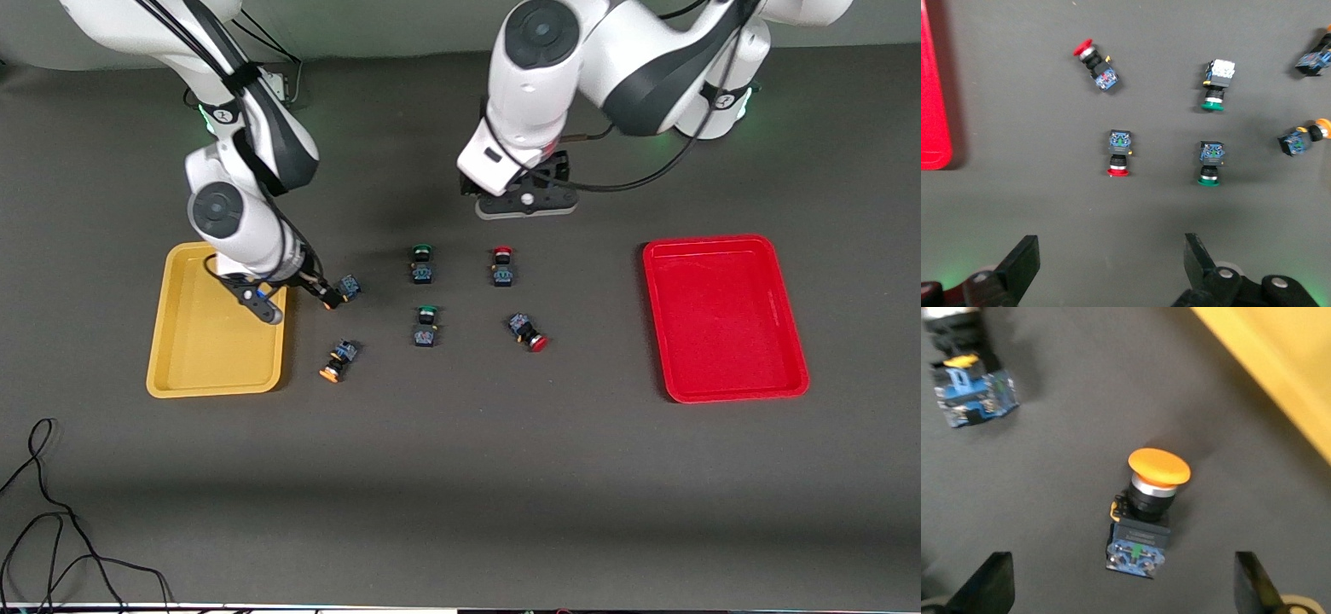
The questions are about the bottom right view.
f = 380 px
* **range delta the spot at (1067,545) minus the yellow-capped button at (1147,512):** 4.1 centimetres.
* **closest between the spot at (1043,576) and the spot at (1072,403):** The spot at (1072,403).
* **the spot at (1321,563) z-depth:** 28.0 centimetres.
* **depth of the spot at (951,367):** 19.9 centimetres.
